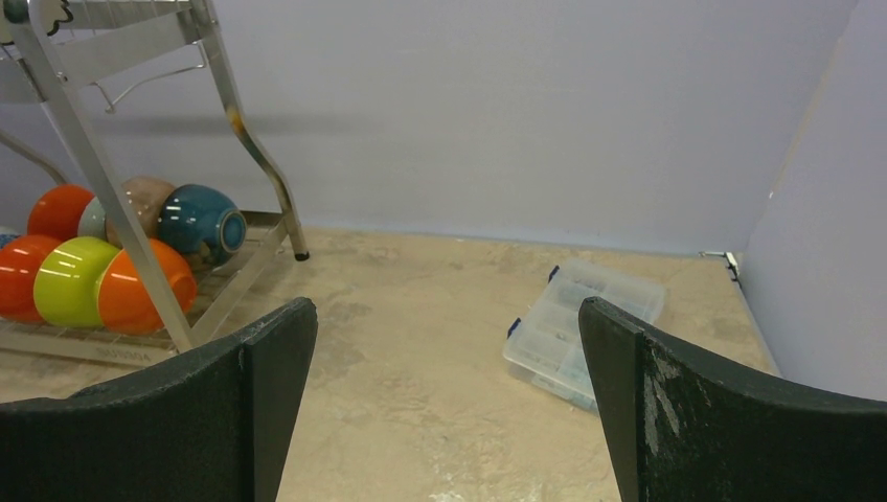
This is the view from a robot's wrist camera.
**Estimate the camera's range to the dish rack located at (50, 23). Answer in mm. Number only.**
309

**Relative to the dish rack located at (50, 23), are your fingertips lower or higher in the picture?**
lower

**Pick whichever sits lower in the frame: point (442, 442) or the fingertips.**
point (442, 442)

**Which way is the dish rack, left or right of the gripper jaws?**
left

